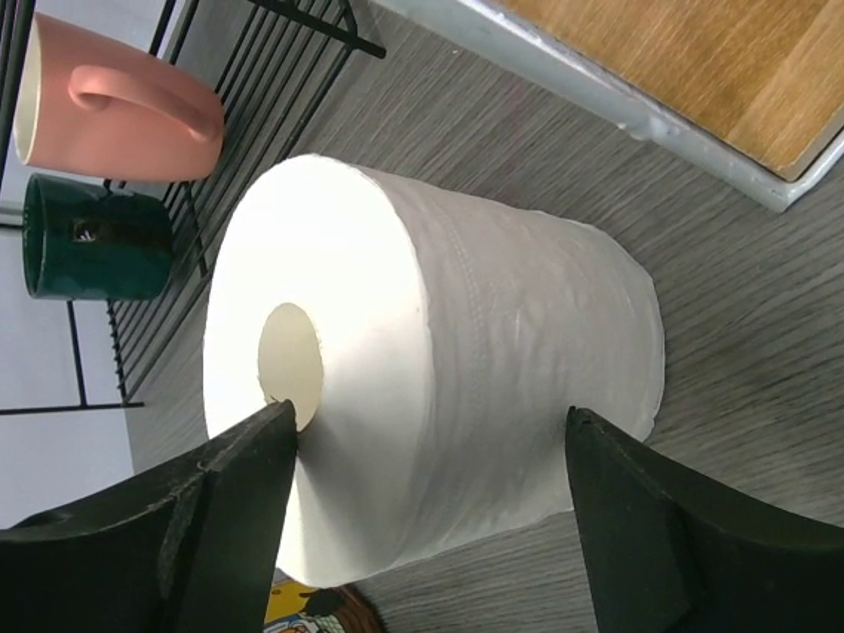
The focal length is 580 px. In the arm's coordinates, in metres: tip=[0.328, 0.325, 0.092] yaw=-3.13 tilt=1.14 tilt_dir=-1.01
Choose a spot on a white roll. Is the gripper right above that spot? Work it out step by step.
White roll: at (432, 325)
Spot straight below the gripper: (431, 425)
Offset right in the image ≈ 0.028 m
Offset up in the image ≈ 0.023 m
Image right, in the arm's axes = (cos(yaw), sin(yaw)) = (cos(-3.13), sin(-3.13)) = (-1.000, -0.012)
Image up, in the arm's axes = (-sin(yaw), cos(yaw)) = (0.012, -1.000)
Move = offset right · image right + offset up · image up = 0.028 · (-1.000, -0.012) + 0.023 · (0.012, -1.000) = (-0.028, -0.023) m
Target = tip + move = (0.328, 0.325) + (-0.028, -0.023) = (0.300, 0.302) m
Length of the move = √((-0.028)² + (-0.023)²) = 0.036 m
Lined up (within 0.02 m)? 0.036 ≥ 0.02, so no
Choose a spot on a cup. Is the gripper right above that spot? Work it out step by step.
Cup: at (106, 110)
Spot straight below the gripper: (431, 425)
Offset right in the image ≈ -0.240 m
Offset up in the image ≈ 0.151 m
Image right, in the arm's axes = (cos(yaw), sin(yaw)) = (cos(-3.13), sin(-3.13)) = (-1.000, -0.012)
Image up, in the arm's axes = (-sin(yaw), cos(yaw)) = (0.012, -1.000)
Move = offset right · image right + offset up · image up = -0.240 · (-1.000, -0.012) + 0.151 · (0.012, -1.000) = (0.242, -0.148) m
Target = tip + move = (0.328, 0.325) + (0.242, -0.148) = (0.570, 0.177) m
Length of the move = √(0.242² + (-0.148)²) = 0.284 m
Lined up (within 0.02 m)? 0.284 ≥ 0.02, so no
